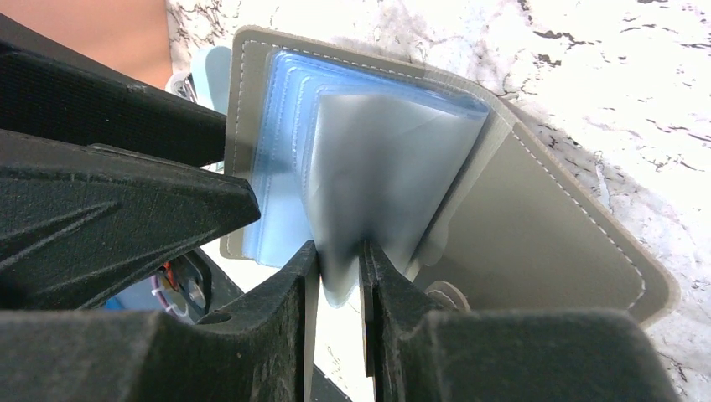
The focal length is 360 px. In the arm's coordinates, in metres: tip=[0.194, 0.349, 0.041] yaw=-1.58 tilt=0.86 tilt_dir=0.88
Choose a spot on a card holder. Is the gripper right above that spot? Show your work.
Card holder: at (524, 242)
Spot straight below the gripper: (384, 225)
Error right in the picture: about 0.067 m
Error up in the picture: about 0.024 m, after correcting for the viewing angle (in raw pixels, the point is below the landing spot)
Picture right, in the arm's axes = (cos(yaw), sin(yaw)) = (cos(-1.58), sin(-1.58)) = (-0.009, -1.000)
Picture up, in the arm's axes = (-sin(yaw), cos(yaw)) = (1.000, -0.009)
Move = error right * picture right + error up * picture up = 0.067 * (-0.009, -1.000) + 0.024 * (1.000, -0.009) = (0.023, -0.067) m
New position = tip + move = (0.194, 0.349) + (0.023, -0.067) = (0.217, 0.282) m
Distance to move = sqrt(0.023^2 + (-0.067)^2) = 0.071 m
Lined up (within 0.02 m)? 0.071 >= 0.02, so no
